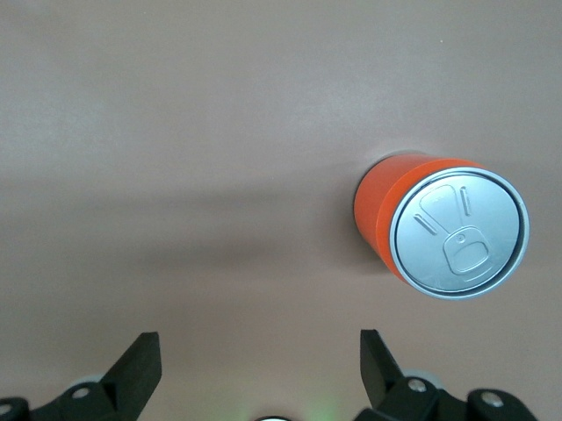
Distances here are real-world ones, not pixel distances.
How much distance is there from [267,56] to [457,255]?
422 millimetres

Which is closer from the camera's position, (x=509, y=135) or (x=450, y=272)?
(x=450, y=272)

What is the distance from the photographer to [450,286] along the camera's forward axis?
0.421 meters

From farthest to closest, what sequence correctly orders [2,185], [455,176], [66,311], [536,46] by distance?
[66,311] → [2,185] → [536,46] → [455,176]

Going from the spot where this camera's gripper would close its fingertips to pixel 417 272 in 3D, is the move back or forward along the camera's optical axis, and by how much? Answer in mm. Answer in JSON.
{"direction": "forward", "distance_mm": 252}

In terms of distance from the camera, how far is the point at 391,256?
1.361 ft

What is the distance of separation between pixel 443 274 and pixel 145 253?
1.683 ft

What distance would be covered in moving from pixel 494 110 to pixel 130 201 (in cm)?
65.7

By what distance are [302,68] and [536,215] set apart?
48.4 cm

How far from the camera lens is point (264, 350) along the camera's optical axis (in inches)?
26.58

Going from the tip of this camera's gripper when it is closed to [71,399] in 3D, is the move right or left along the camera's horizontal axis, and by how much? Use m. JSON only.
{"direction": "left", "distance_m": 0.054}

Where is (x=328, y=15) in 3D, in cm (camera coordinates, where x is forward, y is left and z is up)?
(54.7, -7.4, 31.9)

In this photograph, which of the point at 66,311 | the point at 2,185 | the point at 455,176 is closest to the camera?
the point at 455,176

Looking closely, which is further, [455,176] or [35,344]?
[35,344]

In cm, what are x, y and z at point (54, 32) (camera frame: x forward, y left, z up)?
(56.8, 38.5, 30.4)

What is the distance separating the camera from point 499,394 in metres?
0.099

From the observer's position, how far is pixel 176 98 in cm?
58.3

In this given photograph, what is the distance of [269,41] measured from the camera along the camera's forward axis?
0.559 metres

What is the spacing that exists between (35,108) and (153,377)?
64.1cm

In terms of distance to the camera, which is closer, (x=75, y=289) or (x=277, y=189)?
(x=277, y=189)

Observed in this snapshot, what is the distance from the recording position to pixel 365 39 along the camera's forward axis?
552 millimetres

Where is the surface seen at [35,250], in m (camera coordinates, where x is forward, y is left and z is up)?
(0.650, 0.478, -0.075)

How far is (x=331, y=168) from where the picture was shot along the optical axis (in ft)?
1.959

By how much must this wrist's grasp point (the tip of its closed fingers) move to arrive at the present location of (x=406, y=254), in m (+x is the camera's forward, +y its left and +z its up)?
(0.249, -0.160, 0.007)

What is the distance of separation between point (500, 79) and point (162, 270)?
2.238 ft

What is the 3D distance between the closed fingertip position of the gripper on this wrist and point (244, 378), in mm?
600

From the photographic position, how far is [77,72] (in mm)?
580
